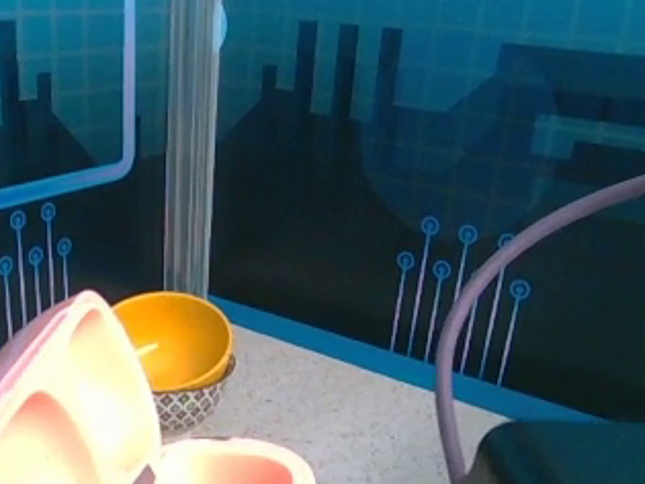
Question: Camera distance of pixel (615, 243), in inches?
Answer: 27.4 inches

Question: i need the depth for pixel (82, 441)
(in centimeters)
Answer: 7.0 centimeters

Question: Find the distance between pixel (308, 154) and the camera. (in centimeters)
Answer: 81.8 centimeters

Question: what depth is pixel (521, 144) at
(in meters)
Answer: 0.716 meters

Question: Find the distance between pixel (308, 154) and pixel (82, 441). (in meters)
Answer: 0.755 meters

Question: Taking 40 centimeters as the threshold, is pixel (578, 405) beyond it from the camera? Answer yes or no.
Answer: yes

